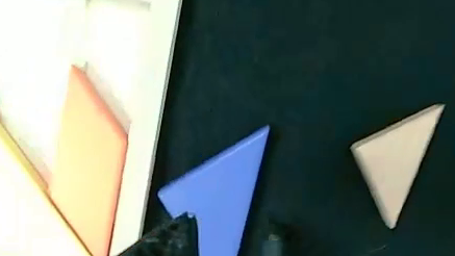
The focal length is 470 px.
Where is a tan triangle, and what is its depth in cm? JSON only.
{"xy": [397, 162], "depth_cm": 17.4}
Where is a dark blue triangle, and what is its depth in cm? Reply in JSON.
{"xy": [220, 200], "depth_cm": 17.6}
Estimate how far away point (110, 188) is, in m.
0.175
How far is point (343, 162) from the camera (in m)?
0.183
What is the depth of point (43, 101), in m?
0.177
